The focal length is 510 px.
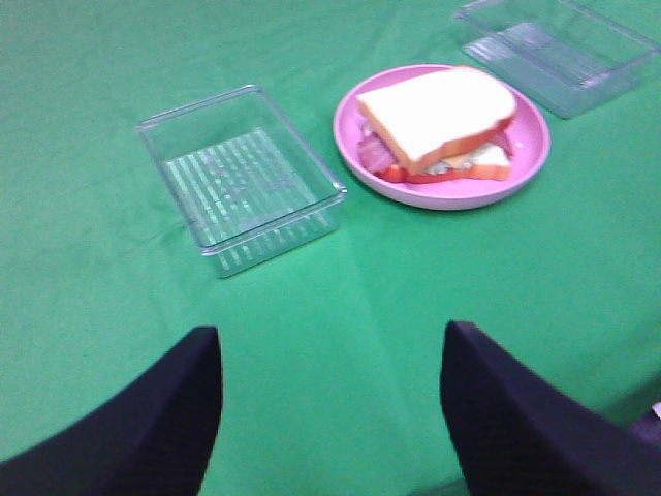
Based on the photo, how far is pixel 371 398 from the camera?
1.211ft

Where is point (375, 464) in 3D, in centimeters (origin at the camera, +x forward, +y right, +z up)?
(34.0, 3.1, -15.8)

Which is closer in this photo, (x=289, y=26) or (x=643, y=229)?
(x=643, y=229)

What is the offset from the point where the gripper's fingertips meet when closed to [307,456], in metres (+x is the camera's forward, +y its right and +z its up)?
(0.224, -0.014, -0.123)

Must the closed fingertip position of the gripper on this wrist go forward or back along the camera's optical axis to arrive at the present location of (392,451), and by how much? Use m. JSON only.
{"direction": "forward", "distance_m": 0.225}

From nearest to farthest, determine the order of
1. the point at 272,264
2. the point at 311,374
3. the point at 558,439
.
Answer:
the point at 558,439 → the point at 311,374 → the point at 272,264

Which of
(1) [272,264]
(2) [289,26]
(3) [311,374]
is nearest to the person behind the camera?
(3) [311,374]

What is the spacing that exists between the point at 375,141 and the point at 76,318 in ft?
1.026

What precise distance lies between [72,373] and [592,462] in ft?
1.321

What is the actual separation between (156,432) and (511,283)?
394mm

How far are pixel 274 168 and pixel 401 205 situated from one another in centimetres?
13.7

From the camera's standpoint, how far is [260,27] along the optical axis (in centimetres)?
71.9

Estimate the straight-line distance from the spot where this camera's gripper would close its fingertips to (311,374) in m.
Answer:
0.273

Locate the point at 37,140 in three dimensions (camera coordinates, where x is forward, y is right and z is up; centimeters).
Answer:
(57.0, -32.2, 9.5)

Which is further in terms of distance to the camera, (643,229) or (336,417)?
(643,229)

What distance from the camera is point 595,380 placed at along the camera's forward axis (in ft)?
1.252

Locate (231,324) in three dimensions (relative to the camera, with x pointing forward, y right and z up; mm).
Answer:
(411, -78, -80)

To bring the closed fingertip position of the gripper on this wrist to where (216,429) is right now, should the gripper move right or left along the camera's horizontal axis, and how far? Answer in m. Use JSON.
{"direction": "left", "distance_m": 0.025}

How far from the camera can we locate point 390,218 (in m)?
0.479

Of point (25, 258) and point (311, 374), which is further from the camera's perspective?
point (25, 258)

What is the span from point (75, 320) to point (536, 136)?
45.6cm

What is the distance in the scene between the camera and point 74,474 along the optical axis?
6.3 centimetres

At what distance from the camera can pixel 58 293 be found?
0.436 meters

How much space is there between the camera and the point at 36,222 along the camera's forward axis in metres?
0.489

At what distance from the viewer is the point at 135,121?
0.587 m

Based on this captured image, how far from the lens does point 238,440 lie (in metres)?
0.352

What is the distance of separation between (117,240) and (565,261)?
0.400 meters
